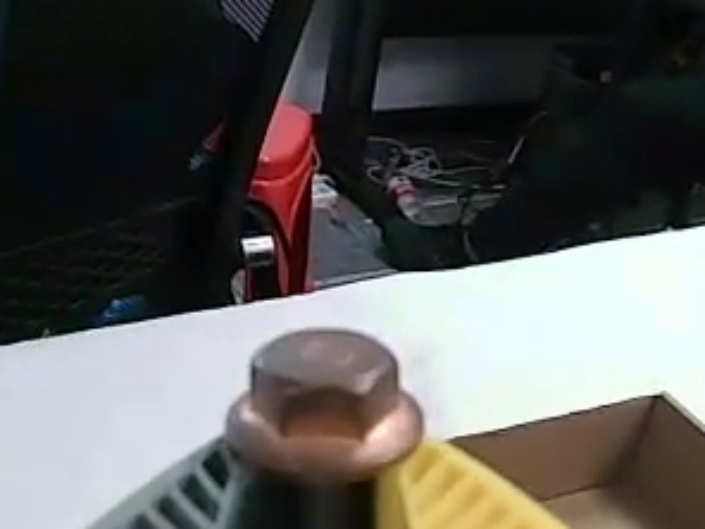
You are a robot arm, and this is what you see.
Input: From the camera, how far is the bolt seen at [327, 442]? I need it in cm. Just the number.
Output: 11.8
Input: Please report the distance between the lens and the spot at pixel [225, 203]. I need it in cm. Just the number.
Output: 96.8
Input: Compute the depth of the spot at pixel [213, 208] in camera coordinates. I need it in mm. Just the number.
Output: 972
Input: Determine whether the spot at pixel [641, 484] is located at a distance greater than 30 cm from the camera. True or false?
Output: True
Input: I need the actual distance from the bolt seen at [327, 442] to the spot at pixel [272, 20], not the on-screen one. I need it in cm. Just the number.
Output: 77.6
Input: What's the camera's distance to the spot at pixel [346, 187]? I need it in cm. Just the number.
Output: 249.2
